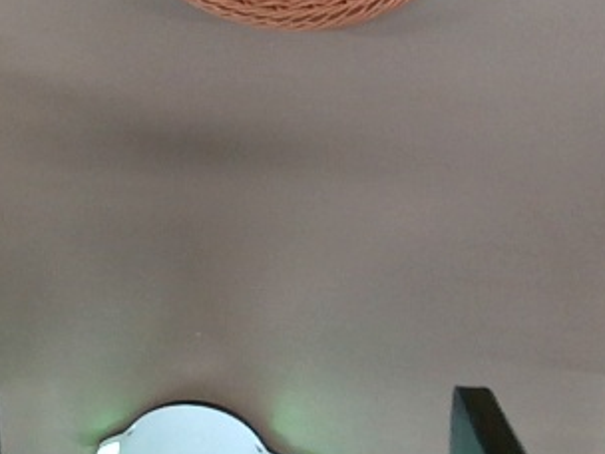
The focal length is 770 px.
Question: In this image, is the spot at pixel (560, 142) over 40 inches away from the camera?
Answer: no

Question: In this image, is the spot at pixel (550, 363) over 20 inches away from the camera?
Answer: yes

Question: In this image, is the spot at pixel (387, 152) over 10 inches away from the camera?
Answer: yes

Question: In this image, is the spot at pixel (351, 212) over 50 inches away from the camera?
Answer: no

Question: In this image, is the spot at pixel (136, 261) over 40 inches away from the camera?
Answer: no

